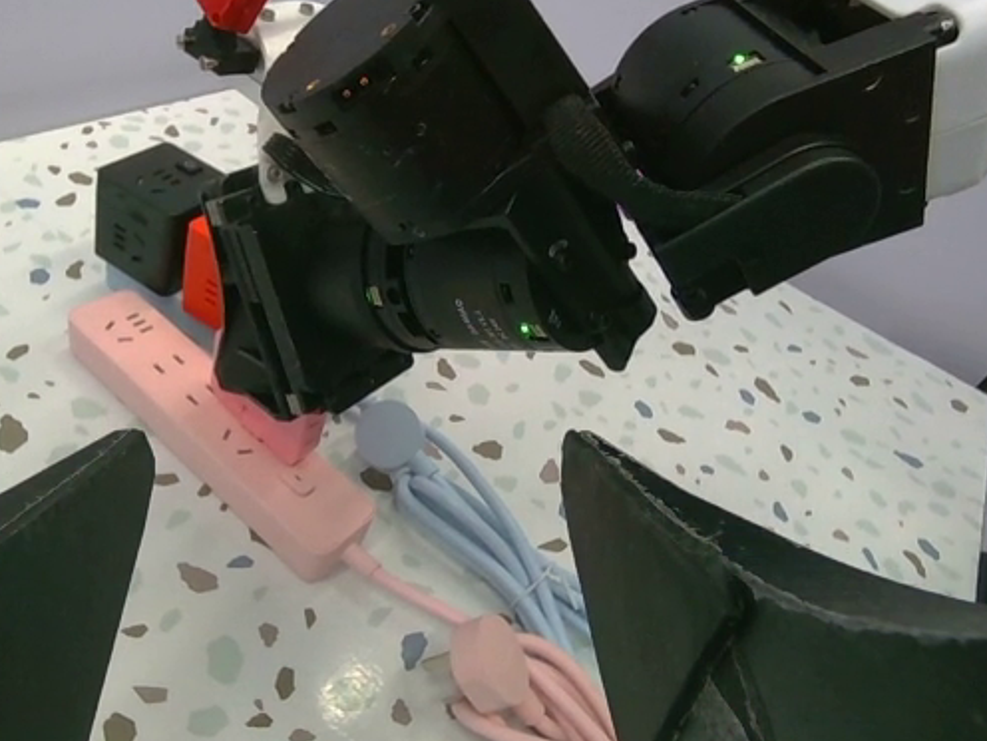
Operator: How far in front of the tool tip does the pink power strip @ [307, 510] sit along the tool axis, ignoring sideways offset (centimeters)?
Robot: 10 centimeters
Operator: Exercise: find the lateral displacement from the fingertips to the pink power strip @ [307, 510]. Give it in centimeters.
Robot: 3 centimeters left
